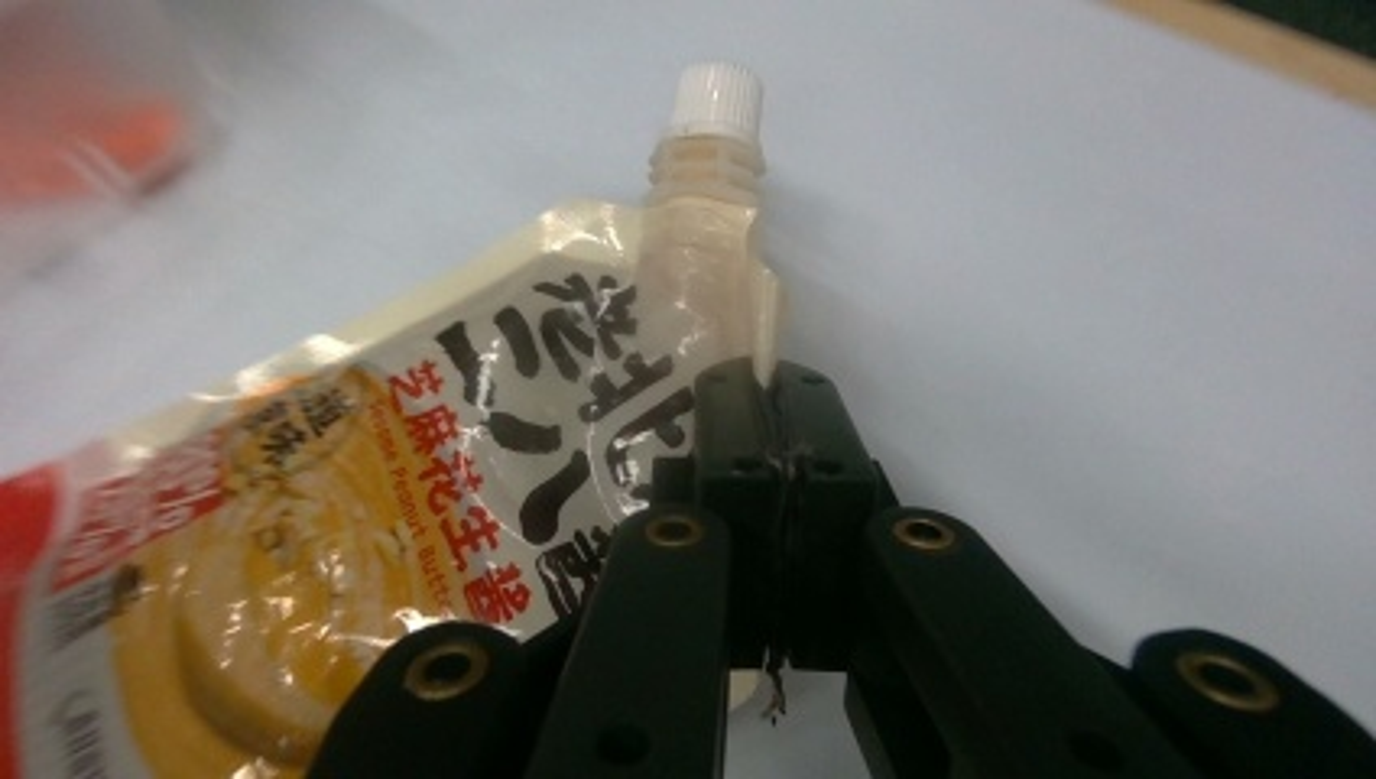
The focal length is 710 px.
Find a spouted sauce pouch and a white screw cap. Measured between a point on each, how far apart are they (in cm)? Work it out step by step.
Spouted sauce pouch: pixel (374, 537), depth ≈ 11.0 cm
White screw cap: pixel (718, 98), depth ≈ 14.7 cm
Gap in the image plane ≈ 10.1 cm
Depth gap = 14.7 - 11.0 = 3.7 cm
Distance = sqrt(gap in the image plane^2 + depth gap^2) = sqrt(10.1^2 + 3.7^2) = 10.8 cm
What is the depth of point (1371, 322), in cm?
15.0
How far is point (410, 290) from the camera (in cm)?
15.5
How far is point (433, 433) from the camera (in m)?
0.120
